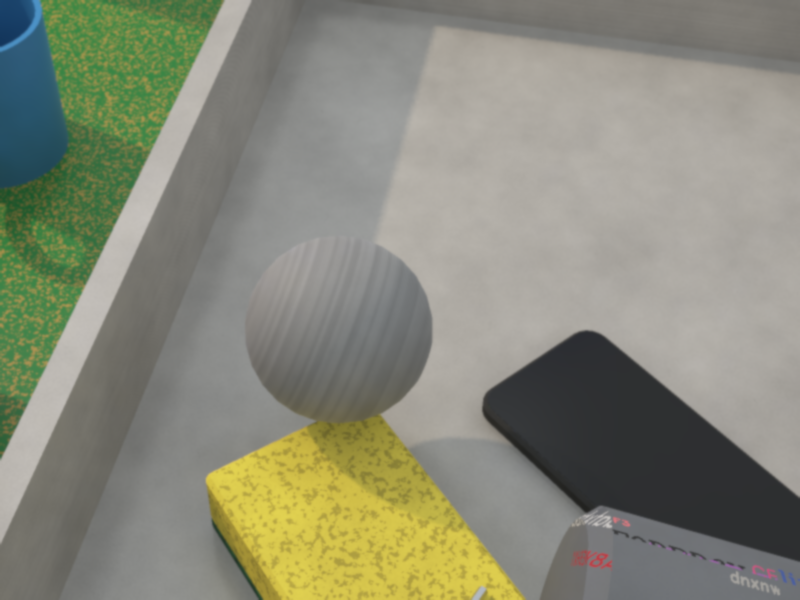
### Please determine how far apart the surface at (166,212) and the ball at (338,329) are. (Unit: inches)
5.0 inches

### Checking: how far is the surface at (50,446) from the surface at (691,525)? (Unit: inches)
9.8 inches

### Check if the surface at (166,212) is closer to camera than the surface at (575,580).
no

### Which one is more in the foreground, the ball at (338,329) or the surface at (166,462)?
the ball at (338,329)

